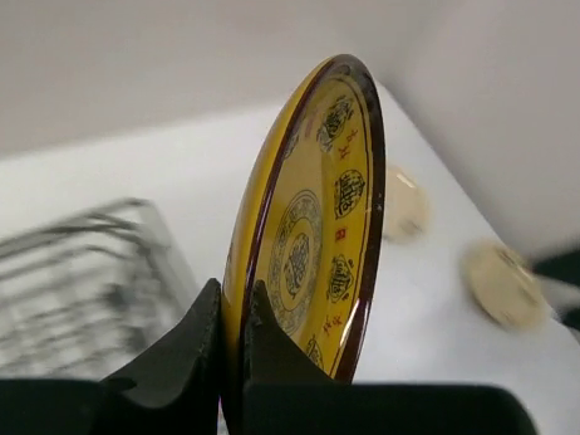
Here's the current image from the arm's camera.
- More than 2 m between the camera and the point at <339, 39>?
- no
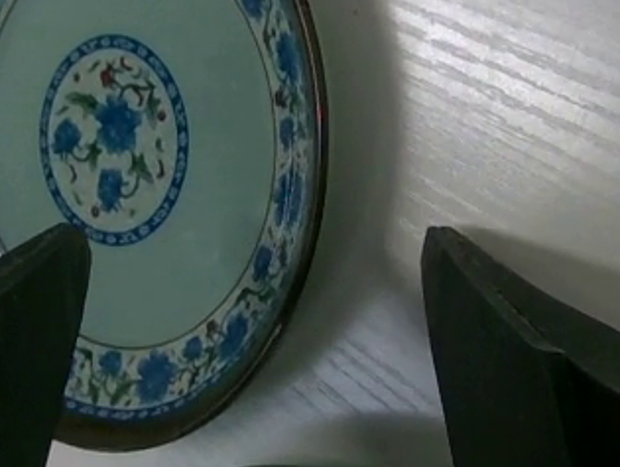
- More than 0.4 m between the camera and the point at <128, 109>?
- no
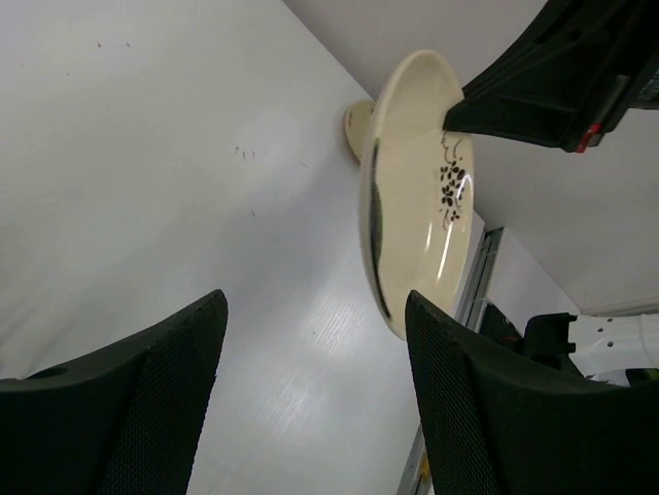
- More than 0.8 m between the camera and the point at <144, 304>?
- no
